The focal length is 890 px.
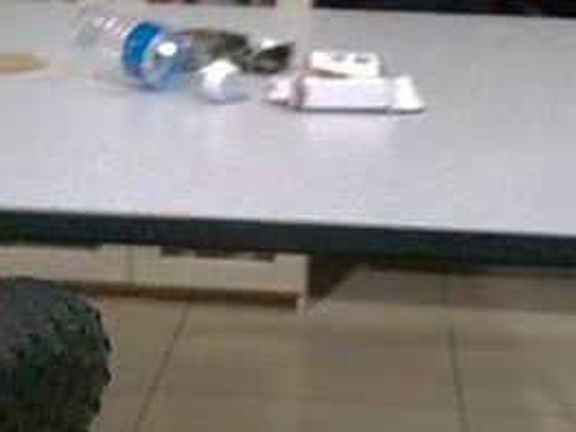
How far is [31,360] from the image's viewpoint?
3.28 inches

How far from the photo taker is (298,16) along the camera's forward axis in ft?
3.335

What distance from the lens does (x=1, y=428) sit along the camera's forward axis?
0.251 feet

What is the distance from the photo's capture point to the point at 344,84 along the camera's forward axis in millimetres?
647

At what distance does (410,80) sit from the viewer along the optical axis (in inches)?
29.37

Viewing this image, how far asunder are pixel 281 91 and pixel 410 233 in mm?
281

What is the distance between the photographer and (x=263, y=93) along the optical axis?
2.292 ft

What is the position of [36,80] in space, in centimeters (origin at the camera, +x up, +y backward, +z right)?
(10.8, -73.2, -20.3)

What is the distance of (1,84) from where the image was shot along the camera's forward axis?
0.718 metres

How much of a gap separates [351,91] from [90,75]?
22.8 centimetres

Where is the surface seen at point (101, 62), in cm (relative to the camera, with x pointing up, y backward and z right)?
(13.2, -78.8, -16.1)

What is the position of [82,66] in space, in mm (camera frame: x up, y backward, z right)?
(126, -771, -174)

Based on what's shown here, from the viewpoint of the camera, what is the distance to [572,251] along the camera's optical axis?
449 millimetres

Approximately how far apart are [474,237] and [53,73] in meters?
0.435

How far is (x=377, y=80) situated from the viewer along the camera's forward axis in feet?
2.151
